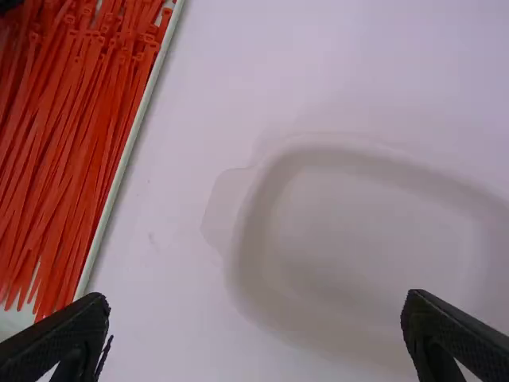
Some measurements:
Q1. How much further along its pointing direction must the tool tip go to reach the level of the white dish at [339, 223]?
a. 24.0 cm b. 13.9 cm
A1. b

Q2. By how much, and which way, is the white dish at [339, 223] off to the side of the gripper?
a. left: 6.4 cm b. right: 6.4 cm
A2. b

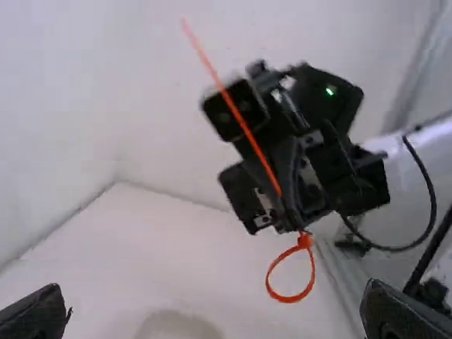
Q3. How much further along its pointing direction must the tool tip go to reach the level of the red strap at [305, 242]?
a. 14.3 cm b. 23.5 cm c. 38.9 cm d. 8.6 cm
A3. d

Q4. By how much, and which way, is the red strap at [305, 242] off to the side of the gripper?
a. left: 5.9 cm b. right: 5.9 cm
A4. b

